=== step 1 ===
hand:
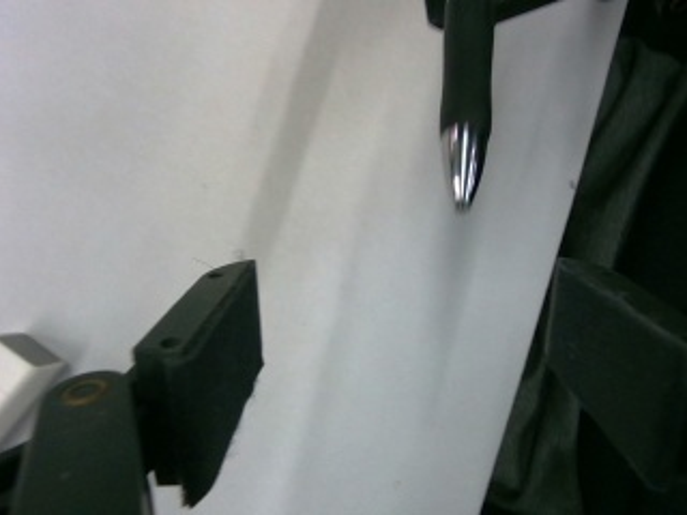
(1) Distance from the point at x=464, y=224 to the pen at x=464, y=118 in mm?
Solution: About 73 millimetres, straight-line.
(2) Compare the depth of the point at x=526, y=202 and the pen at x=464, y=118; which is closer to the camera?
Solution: The pen at x=464, y=118 is the nearer one.
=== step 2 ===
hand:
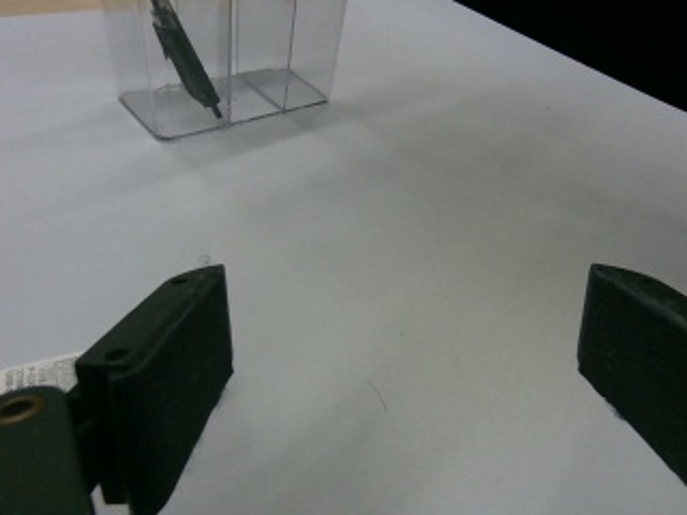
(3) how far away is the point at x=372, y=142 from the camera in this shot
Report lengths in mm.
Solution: About 307 millimetres from the camera.
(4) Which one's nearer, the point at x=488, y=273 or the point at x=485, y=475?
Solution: The point at x=485, y=475, by the look of it.
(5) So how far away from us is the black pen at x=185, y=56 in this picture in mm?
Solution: About 240 millimetres.
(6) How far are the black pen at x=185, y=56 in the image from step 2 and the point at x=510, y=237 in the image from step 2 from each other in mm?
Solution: roughly 198 millimetres
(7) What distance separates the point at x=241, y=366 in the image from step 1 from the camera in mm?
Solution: I'd estimate 90 millimetres.
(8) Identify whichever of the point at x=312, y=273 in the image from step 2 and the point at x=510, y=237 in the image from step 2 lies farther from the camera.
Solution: That would be the point at x=510, y=237 in the image from step 2.
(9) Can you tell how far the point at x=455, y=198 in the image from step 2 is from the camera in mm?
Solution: It's about 279 millimetres away.
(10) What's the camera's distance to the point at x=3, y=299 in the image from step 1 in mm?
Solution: Close to 178 millimetres.
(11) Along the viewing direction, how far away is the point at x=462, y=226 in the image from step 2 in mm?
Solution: About 261 millimetres.
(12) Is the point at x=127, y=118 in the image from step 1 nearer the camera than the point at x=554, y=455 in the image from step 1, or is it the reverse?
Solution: Closer: the point at x=127, y=118 in the image from step 1
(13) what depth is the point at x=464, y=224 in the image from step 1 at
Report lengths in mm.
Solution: 188 millimetres or so.
